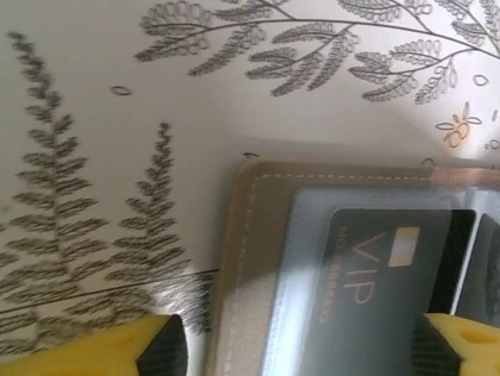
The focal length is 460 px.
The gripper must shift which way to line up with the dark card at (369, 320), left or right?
My answer: right.
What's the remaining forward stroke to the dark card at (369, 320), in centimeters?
Looks like 2.4 centimeters.
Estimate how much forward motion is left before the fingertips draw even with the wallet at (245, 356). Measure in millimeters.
Looks like 10 millimeters.
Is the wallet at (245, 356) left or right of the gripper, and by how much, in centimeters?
Estimate: 1.3 centimeters to the left.
